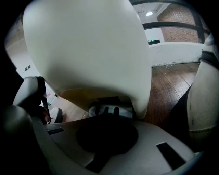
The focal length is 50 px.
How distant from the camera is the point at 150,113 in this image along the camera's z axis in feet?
0.296

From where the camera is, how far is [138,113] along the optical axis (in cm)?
9.1

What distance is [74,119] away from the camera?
0.601ft

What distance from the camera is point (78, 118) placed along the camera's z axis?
0.180m

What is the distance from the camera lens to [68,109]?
0.267 m

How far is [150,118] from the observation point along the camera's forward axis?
0.082 meters

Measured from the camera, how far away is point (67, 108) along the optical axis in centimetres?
28.4

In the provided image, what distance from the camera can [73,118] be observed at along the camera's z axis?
0.620 ft

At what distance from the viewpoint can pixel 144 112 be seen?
3.51 inches
